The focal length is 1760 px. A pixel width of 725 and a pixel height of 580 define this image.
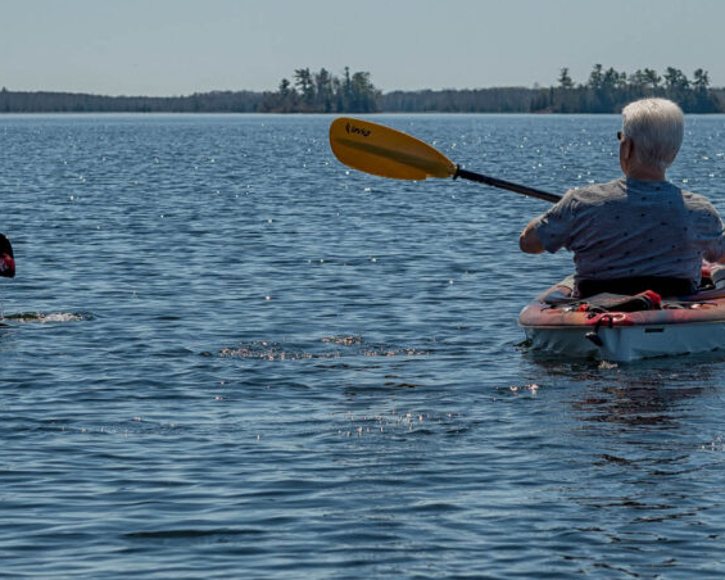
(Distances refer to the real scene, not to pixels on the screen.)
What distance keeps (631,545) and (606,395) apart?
150 inches

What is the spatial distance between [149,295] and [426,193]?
28.7 meters

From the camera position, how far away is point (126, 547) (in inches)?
291

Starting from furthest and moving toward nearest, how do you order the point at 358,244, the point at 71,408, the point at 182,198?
the point at 182,198, the point at 358,244, the point at 71,408

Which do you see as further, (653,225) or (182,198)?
(182,198)

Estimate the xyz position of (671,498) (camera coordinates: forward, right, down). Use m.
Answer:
(8.31, 1.46, 0.98)

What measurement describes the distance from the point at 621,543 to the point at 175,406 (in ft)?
14.2

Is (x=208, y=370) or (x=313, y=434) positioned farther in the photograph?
(x=208, y=370)

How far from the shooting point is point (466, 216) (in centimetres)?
3476

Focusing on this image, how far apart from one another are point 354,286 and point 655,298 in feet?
23.6

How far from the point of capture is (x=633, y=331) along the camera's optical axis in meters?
12.1

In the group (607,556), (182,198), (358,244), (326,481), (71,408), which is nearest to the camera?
(607,556)

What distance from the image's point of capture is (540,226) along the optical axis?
1192 cm

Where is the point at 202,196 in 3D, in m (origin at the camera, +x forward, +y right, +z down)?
(41.23, -3.75, -2.18)

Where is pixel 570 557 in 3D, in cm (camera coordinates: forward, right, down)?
(719, 85, 109)

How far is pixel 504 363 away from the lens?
42.1ft

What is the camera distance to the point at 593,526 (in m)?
7.71

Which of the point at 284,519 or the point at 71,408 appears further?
the point at 71,408

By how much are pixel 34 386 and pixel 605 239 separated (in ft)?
13.2

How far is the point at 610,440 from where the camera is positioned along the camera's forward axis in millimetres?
9726

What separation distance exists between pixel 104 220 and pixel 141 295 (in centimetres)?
1388

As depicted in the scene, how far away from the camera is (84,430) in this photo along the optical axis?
10.2 metres

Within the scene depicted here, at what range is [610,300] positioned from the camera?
40.3 feet
